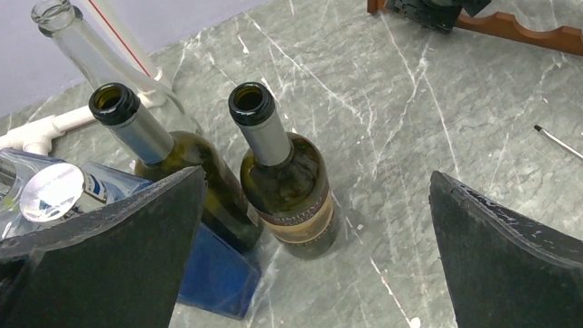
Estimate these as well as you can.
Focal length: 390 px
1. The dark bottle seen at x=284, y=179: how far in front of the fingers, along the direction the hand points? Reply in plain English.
Approx. 3.5 inches.
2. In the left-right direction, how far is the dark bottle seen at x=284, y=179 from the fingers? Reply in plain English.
Best guess: 1.3 inches left.
